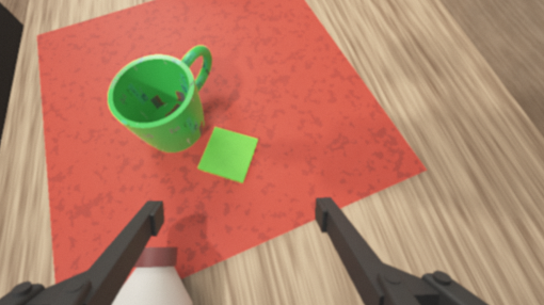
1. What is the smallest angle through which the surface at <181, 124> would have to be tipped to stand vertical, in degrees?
2°
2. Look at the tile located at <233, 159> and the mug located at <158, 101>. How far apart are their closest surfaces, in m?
0.011 m
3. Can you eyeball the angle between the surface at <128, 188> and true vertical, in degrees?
90°
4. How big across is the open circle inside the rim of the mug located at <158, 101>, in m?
0.063 m
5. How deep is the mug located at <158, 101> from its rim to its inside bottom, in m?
0.063 m
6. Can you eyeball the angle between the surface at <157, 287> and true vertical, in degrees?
48°
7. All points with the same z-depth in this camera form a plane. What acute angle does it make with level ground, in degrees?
21°
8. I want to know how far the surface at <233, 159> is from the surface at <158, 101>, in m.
0.101 m
